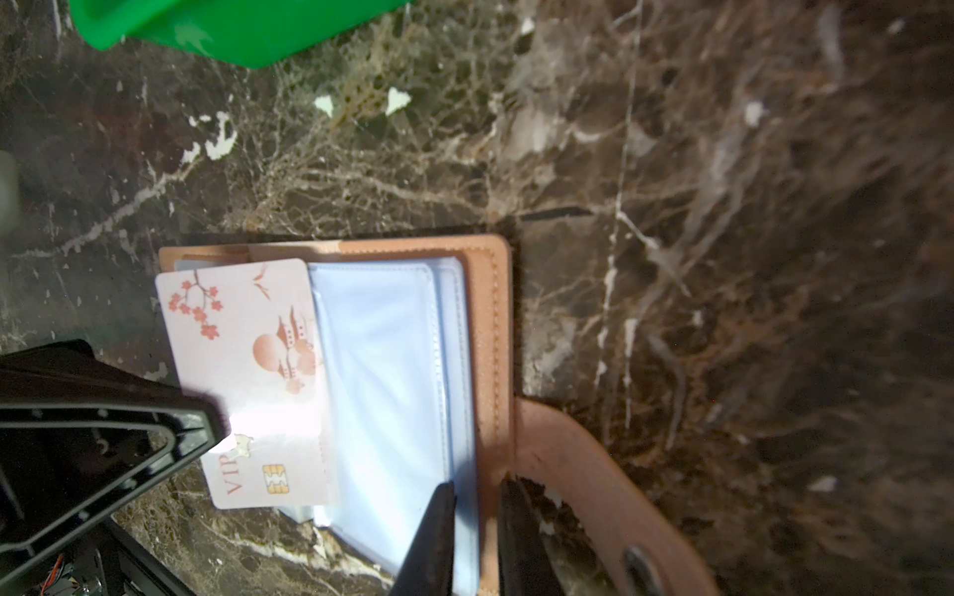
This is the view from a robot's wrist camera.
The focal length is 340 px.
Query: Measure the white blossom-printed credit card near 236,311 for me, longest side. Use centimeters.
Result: 8.9 centimeters
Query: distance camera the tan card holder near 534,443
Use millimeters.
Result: 90 millimeters
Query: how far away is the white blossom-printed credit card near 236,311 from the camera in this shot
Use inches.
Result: 4.4 inches
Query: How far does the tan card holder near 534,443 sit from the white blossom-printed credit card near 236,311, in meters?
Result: 0.104 meters
